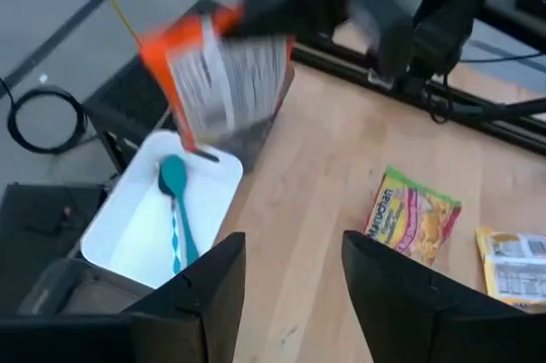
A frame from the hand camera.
For someone standing behind the camera and looking the same way, is the teal spoon at (173,175) to their right or left? Answer: left
If this photo were mirrored left to right, would the teal spoon at (173,175) end up on the left half? Answer: no
Consider two claims. First: the teal spoon at (173,175) is farther from the lens than the packet at (220,77). Second: the packet at (220,77) is farther from the lens than the teal spoon at (173,175). Which one is wrong, the first claim or the second claim? Answer: the second claim
